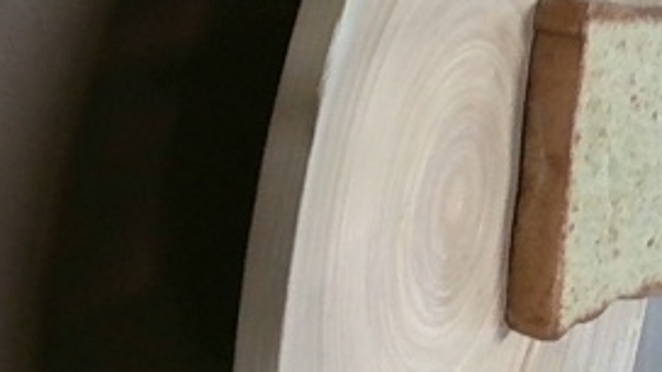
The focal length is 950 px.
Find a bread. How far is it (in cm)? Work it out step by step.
Location: (641, 98)
Endpoints: (621, 298), (650, 7)
Apparent size = sqrt((650 - 621)^2 + (298 - 7)^2) = 292 px
Real size: about 9.8 cm
Depth = focal length * real size / apparent size = 950 * 9.8 / 292 = 31.9 cm
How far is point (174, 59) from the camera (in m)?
0.178
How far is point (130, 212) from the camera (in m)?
0.174
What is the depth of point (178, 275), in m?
0.188
